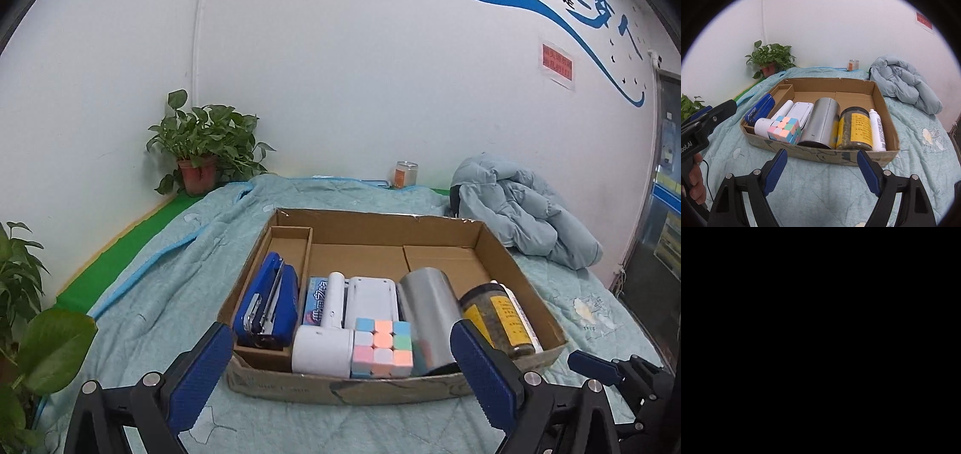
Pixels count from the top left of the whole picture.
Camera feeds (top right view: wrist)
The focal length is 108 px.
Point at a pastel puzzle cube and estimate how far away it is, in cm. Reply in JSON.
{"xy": [785, 131], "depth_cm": 21.8}
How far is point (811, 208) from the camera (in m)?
0.171
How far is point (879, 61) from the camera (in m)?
0.489
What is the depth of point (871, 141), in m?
0.207
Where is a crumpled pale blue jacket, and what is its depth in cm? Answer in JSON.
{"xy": [903, 84], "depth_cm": 41.3}
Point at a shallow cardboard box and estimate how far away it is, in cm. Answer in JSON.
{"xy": [882, 99], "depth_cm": 32.4}
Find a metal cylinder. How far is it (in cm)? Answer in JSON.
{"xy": [822, 122], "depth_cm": 24.3}
